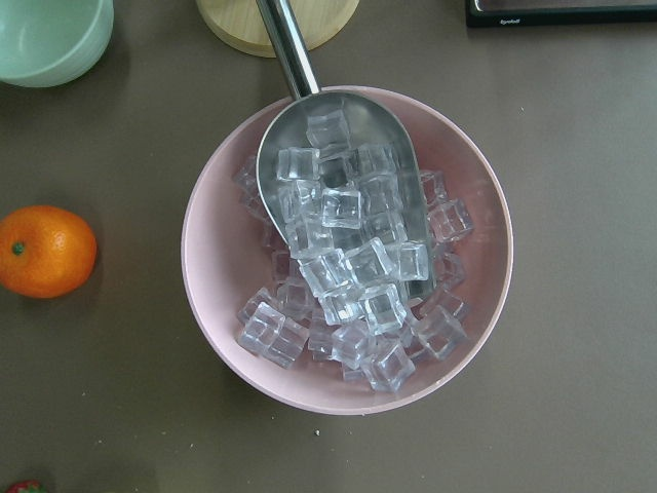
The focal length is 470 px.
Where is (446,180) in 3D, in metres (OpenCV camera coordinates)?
(0.081, -0.045, 0.330)

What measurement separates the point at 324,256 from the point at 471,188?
0.11 meters

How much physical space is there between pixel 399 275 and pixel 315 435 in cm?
15.7

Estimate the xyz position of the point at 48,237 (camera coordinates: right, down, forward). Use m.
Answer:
(-0.206, -0.005, 0.347)

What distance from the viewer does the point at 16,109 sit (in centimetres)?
42.2

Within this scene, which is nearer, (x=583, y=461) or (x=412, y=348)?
(x=412, y=348)

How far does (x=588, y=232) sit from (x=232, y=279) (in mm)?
274

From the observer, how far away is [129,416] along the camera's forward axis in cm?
37.4

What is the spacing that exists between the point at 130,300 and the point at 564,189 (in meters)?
0.36

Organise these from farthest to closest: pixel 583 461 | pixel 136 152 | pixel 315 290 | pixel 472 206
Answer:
pixel 136 152 > pixel 583 461 > pixel 472 206 > pixel 315 290

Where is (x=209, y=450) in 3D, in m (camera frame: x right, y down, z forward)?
(-0.092, 0.158, 0.365)

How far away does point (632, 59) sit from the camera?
1.265ft

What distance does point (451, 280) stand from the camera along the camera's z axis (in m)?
0.33

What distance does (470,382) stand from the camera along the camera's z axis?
35.8cm

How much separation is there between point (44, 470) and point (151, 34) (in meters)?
0.38

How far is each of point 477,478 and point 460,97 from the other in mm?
297

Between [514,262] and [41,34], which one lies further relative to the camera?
[41,34]

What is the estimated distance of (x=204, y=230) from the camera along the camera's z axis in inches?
12.19

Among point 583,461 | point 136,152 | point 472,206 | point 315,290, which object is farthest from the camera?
point 136,152

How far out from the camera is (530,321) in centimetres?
36.1

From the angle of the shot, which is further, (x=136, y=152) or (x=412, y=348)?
(x=136, y=152)

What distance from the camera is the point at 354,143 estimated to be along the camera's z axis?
0.980 ft

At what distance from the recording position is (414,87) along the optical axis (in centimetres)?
39.7
